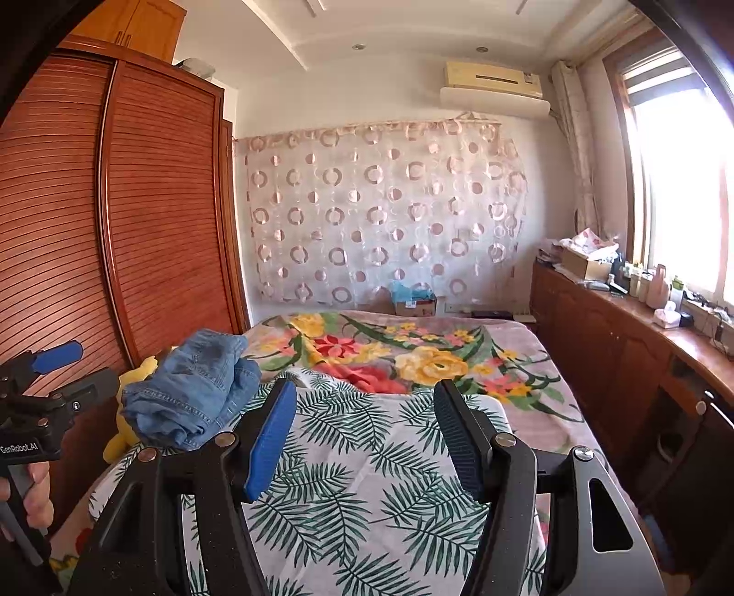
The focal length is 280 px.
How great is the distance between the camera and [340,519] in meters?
0.29

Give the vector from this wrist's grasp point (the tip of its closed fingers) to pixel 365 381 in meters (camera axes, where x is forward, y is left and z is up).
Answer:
(0.909, -0.004, -0.218)

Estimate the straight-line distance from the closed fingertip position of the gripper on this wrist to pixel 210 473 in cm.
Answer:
8.0

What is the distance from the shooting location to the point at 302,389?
56.8cm

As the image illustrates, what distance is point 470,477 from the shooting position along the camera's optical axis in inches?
2.87

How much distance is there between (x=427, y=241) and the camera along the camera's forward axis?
6.620 feet

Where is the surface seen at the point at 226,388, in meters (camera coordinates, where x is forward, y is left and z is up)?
(0.449, 0.244, -0.132)

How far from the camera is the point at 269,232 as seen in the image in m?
2.14

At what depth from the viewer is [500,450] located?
0.07 meters

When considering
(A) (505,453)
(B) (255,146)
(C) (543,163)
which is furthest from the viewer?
(B) (255,146)

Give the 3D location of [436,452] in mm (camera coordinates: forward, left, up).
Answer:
(396, -112, -217)

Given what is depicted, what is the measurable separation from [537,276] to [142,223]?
2390mm

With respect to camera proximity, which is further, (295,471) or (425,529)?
(295,471)

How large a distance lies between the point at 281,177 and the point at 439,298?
5.082 ft

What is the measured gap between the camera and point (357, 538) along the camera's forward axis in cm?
26.4

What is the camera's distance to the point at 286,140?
1.87 m

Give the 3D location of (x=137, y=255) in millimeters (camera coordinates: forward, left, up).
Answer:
(745, 795, 203)

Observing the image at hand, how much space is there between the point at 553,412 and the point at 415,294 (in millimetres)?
1411

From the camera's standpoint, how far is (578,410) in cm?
73.1

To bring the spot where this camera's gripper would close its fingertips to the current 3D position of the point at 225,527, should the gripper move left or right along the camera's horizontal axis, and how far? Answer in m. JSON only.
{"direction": "left", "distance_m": 0.034}

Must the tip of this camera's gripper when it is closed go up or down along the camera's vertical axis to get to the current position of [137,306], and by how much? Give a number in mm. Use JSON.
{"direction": "up", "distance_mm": 61}

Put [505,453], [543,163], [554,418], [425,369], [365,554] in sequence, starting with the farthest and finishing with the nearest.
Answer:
1. [543,163]
2. [425,369]
3. [554,418]
4. [365,554]
5. [505,453]

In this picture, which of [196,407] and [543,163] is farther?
[543,163]

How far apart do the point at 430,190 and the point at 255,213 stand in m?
1.38

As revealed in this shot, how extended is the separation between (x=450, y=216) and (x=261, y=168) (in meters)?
1.52

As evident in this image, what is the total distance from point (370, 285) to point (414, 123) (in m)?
1.30

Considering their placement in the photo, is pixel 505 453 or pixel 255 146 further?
pixel 255 146
